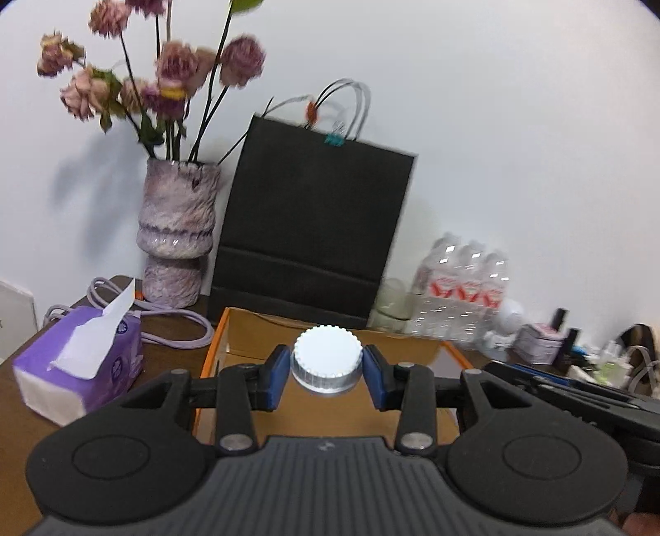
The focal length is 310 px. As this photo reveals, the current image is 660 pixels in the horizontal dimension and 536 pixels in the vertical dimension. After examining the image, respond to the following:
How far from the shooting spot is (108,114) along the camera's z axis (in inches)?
11.62

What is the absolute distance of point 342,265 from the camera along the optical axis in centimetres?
45.6

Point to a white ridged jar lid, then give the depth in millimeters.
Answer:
[327, 358], 139 millimeters

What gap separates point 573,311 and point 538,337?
21.4 centimetres

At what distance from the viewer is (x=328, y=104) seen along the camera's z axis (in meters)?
0.48

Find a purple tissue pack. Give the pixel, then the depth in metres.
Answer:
(78,363), 0.186 metres

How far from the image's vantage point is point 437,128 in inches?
19.78

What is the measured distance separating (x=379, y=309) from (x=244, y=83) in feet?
1.42

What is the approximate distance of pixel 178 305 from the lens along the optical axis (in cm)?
46.5

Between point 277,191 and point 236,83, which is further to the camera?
point 277,191

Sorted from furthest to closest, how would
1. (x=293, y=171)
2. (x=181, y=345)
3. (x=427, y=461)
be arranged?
(x=293, y=171) > (x=181, y=345) > (x=427, y=461)

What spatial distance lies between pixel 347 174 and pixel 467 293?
0.33m

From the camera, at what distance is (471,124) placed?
500mm

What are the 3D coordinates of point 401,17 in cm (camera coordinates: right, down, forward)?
(14.3, -50.1, 42.2)

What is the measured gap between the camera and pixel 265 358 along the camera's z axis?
1.343 ft

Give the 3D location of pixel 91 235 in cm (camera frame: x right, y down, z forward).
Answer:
(-50.8, -9.1, 51.5)

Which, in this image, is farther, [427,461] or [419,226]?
[419,226]

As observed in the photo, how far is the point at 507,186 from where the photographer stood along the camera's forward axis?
0.54 metres

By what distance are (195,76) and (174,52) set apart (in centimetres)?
4.4
